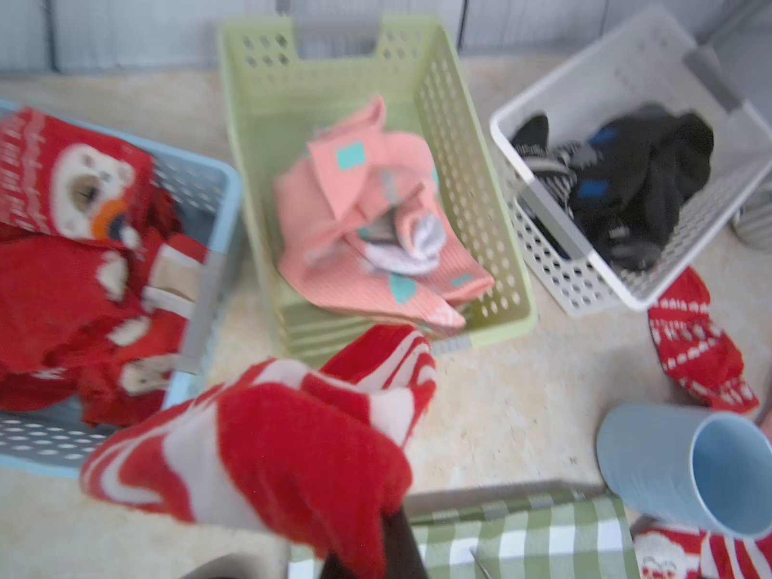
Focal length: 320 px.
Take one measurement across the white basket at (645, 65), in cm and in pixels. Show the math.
Physical size ≈ 21.0 cm
Edge pixels: (548, 74), (696, 254)
Size in pixels = √((696 − 548)² + (254 − 74)²) = 233 px
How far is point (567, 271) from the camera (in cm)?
31.5
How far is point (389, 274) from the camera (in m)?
0.282
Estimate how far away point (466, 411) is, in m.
0.316
